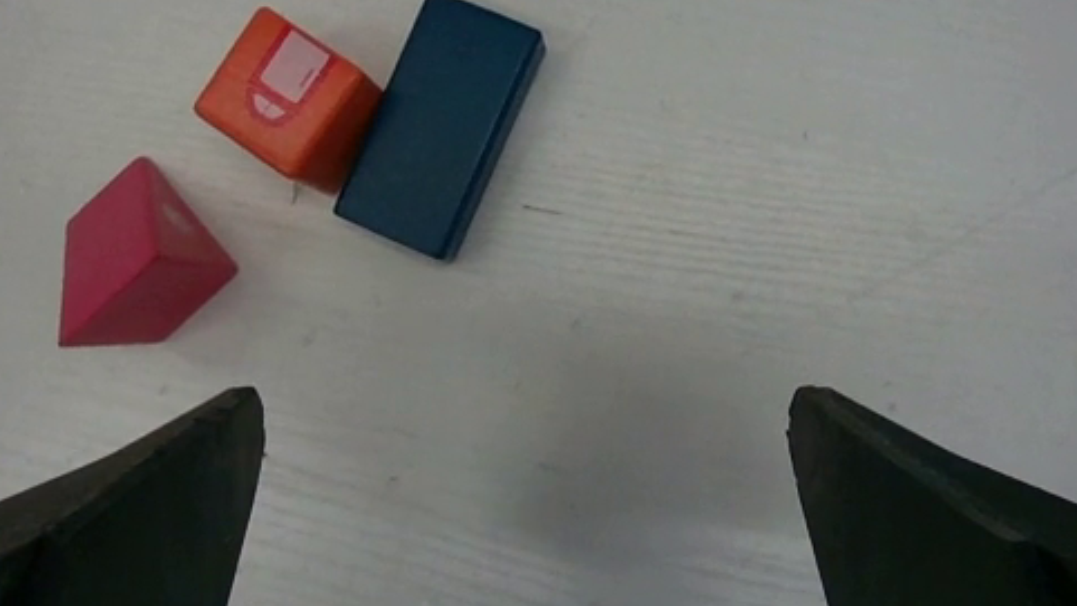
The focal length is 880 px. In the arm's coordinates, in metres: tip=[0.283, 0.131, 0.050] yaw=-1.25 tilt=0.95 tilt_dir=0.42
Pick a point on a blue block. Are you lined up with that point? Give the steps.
Blue block: at (443, 121)
Where the gripper would land if lowered vertically: (566, 375)
Gap right in the image ≈ -0.028 m
Gap up in the image ≈ 0.060 m
Image right, in the arm's axes = (cos(yaw), sin(yaw)) = (cos(-1.25), sin(-1.25)) = (0.315, -0.949)
Image up, in the arm's axes = (-sin(yaw), cos(yaw)) = (0.949, 0.315)
Move = gap right * image right + gap up * image up = -0.028 * (0.315, -0.949) + 0.060 * (0.949, 0.315) = (0.048, 0.045) m
Target = tip + move = (0.283, 0.131) + (0.048, 0.045) = (0.331, 0.176) m
Length of the move = sqrt(0.048^2 + 0.045^2) = 0.066 m
Lined up (within 0.02 m)? 0.066 >= 0.02, so no
